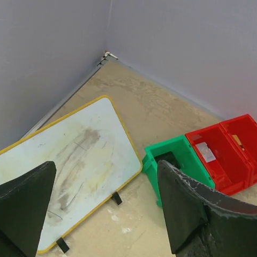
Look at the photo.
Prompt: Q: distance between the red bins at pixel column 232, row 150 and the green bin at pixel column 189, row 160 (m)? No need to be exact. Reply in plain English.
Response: They're about 0.12 m apart.

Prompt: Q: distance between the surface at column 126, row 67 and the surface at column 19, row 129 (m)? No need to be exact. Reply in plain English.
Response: They're about 0.42 m apart.

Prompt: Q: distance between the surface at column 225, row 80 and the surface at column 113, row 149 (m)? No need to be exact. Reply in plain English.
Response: They're about 0.40 m apart.

